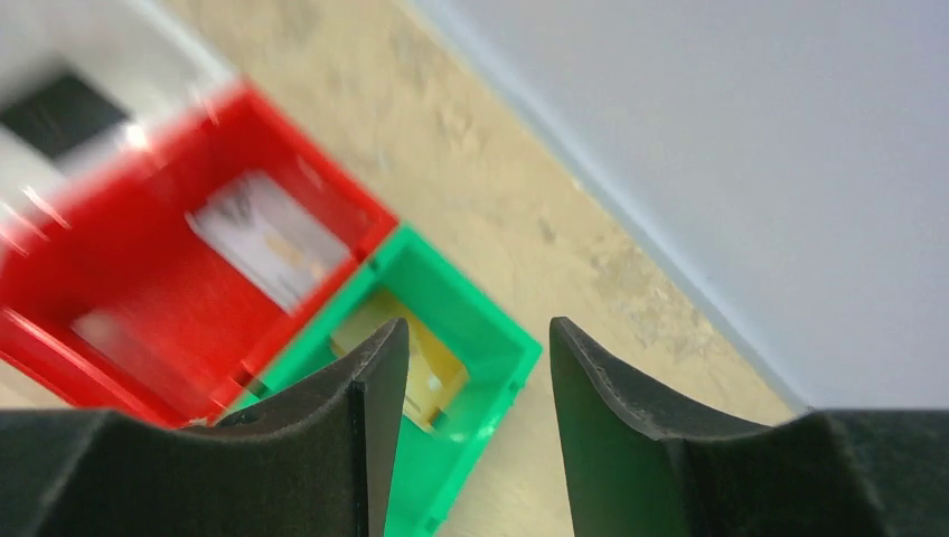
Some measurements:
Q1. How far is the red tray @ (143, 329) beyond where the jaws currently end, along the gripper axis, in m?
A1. approx. 0.073 meters

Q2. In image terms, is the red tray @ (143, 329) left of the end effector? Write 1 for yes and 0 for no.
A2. 1

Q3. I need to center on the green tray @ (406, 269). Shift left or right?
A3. left

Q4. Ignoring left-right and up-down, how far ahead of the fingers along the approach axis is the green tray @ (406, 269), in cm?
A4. approx. 11.5 centimeters

